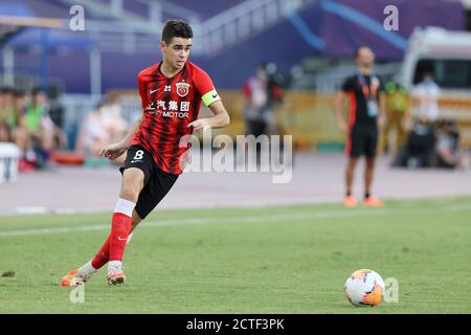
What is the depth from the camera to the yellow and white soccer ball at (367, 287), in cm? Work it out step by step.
Edges: (344, 287), (385, 287)
True size across the view: about 28.4 cm
Size in pixels = 385 - 344 = 41 px
Focal length: about 1280 px
Depth = focal length * true size / size in pixels = 1280 * 28.4 / 41 = 886.6 cm
